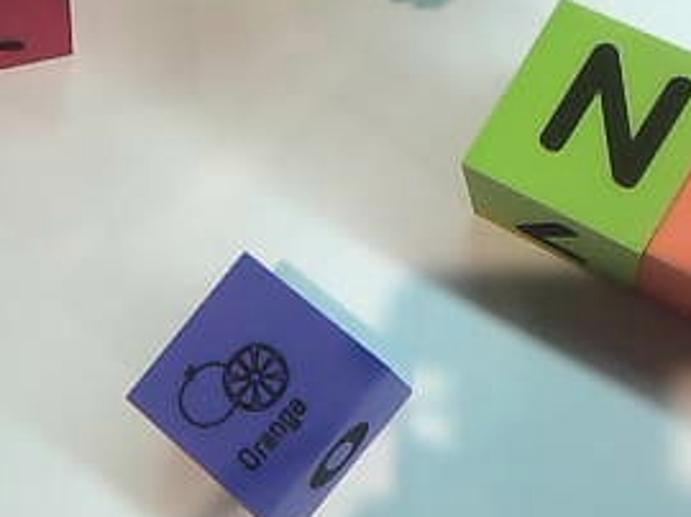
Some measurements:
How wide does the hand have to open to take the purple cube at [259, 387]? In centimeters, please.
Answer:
I'd put it at 6.2 centimeters.
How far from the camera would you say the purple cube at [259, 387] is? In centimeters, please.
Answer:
I'd say 31.1 centimeters.
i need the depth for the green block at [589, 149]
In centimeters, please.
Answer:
Depth: 29.9 centimeters.
